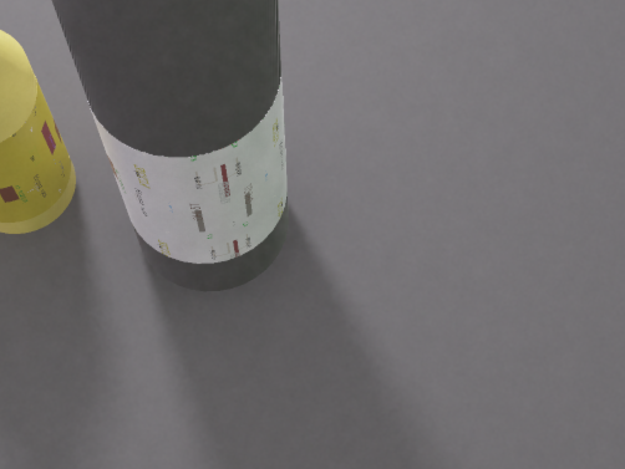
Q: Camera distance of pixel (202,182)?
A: 47.3 centimeters
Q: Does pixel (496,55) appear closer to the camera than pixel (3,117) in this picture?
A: No
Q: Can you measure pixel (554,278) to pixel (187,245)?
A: 20.9 centimeters
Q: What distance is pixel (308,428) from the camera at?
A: 55.9 centimeters
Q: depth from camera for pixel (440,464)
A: 55.1 centimeters
